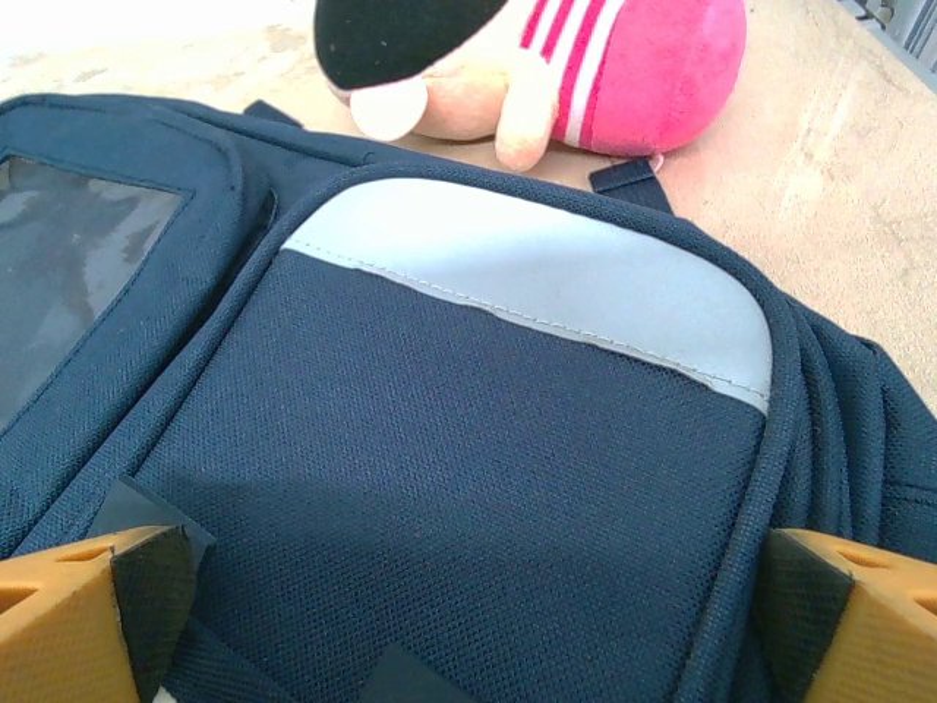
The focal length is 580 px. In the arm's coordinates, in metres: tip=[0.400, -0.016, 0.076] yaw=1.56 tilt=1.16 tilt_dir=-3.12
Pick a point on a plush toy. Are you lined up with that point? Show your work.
Plush toy: pixel (606, 76)
Going straight down, the gripper lands at: (471, 566)
Offset right in the picture ~ 0.050 m
Offset up in the picture ~ 0.184 m
Picture right, in the arm's axes = (cos(yaw), sin(yaw)) = (cos(1.56), sin(1.56)) = (0.011, 1.000)
Picture up, in the arm's axes = (-sin(yaw), cos(yaw)) = (-1.000, 0.011)
Move = offset right * picture right + offset up * picture up = 0.050 * (0.011, 1.000) + 0.184 * (-1.000, 0.011) = (-0.183, 0.052) m
Target = tip + move = (0.400, -0.016) + (-0.183, 0.052) = (0.217, 0.036) m
Length of the move = sqrt((-0.183)**2 + 0.052**2) = 0.190 m
Lined up (within 0.02 m)? 0.190 >= 0.02, so no
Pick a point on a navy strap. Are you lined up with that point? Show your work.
Navy strap: pixel (630, 182)
Going straight down, the gripper lands at: (471, 566)
Offset right in the picture ~ 0.062 m
Offset up in the picture ~ 0.173 m
Picture right, in the arm's axes = (cos(yaw), sin(yaw)) = (cos(1.56), sin(1.56)) = (0.011, 1.000)
Picture up, in the arm's axes = (-sin(yaw), cos(yaw)) = (-1.000, 0.011)
Move = offset right * picture right + offset up * picture up = 0.062 * (0.011, 1.000) + 0.173 * (-1.000, 0.011) = (-0.172, 0.064) m
Target = tip + move = (0.400, -0.016) + (-0.172, 0.064) = (0.228, 0.048) m
Length of the move = sqrt((-0.172)**2 + 0.064**2) = 0.184 m
Lined up (within 0.02 m)? 0.184 >= 0.02, so no
